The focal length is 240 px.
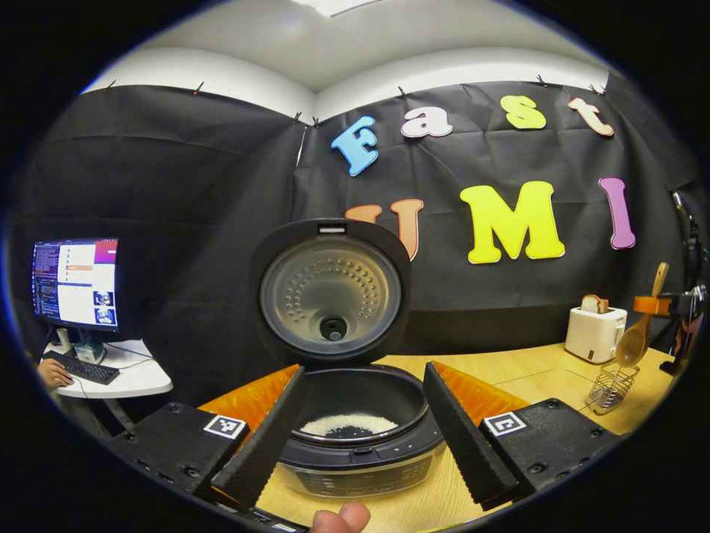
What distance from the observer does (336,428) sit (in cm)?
26.9

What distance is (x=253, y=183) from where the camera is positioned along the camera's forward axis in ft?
2.942

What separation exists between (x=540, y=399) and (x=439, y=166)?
2.758 ft

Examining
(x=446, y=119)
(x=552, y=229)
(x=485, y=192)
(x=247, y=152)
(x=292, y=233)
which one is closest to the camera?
(x=292, y=233)

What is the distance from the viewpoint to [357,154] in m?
0.916

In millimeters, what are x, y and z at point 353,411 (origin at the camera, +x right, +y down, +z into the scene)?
(-5, 257, 304)

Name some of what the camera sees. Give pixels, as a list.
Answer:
- rice cooker [355,437]

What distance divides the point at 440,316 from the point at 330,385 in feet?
1.639

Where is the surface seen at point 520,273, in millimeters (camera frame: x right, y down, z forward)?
(497, 22, 582)

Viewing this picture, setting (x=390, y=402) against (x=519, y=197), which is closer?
(x=390, y=402)

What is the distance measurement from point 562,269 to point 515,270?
16.5cm

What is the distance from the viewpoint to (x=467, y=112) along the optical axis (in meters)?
0.656

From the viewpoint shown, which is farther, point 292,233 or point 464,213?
point 464,213

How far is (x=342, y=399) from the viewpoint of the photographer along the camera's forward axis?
0.307m

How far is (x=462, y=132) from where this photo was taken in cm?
67.5

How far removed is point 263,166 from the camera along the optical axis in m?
0.926

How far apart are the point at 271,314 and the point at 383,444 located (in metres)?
0.234

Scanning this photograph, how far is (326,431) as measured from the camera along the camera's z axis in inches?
10.21
